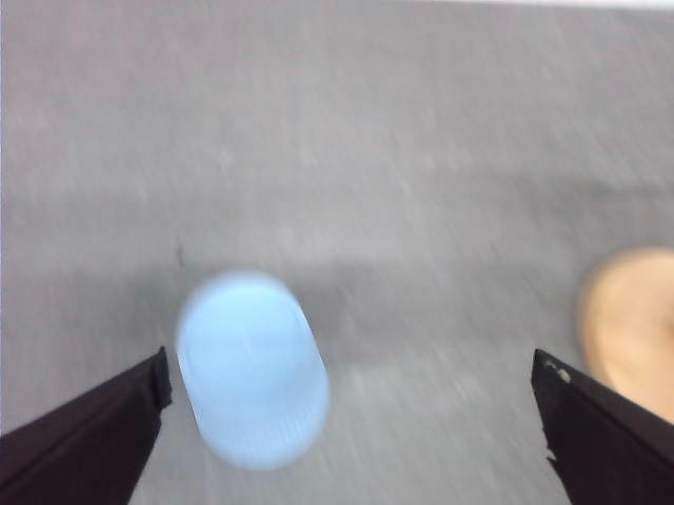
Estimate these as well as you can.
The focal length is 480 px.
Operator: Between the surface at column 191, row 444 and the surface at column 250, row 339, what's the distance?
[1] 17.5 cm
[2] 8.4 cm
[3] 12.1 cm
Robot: [3]
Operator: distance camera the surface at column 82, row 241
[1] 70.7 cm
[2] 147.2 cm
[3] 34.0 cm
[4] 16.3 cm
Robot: [3]
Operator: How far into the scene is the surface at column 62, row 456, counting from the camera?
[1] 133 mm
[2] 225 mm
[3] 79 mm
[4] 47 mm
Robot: [3]
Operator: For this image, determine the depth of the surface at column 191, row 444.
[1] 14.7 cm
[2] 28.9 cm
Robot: [2]
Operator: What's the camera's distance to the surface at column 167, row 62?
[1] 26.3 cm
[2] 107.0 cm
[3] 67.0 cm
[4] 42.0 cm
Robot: [4]
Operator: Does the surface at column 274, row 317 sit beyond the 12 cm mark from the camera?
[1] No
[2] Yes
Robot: [2]
